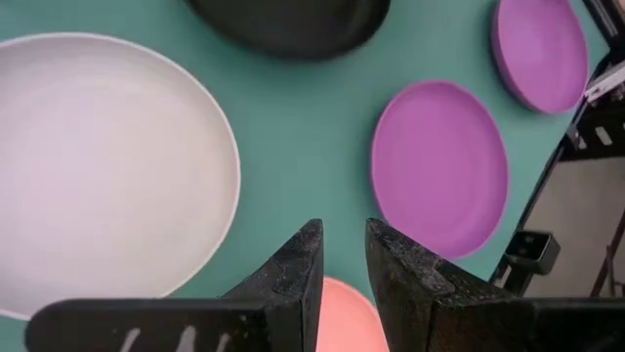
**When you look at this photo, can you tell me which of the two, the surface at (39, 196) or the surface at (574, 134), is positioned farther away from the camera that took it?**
the surface at (574, 134)

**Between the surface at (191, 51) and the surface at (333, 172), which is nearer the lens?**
the surface at (191, 51)

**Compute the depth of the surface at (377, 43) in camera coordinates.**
about 33.7 centimeters

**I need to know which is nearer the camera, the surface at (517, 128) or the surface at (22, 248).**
the surface at (22, 248)

